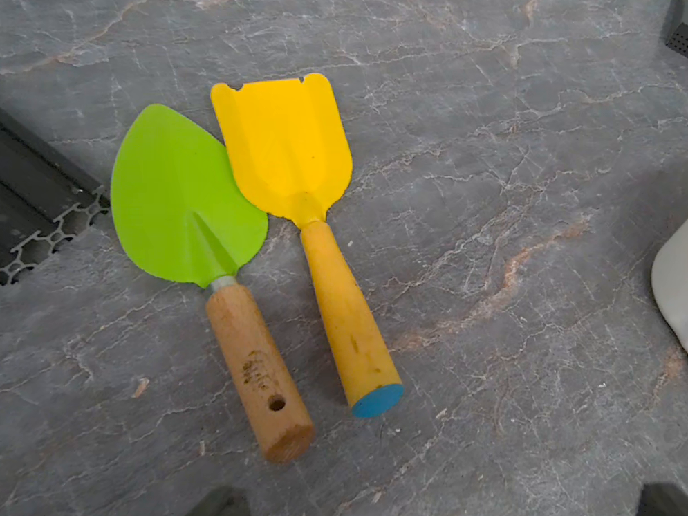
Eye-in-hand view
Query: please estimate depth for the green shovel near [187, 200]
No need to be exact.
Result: 28 cm.
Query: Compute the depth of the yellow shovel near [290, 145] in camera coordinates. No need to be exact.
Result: 30 cm.
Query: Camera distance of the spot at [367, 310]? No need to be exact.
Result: 23 cm.
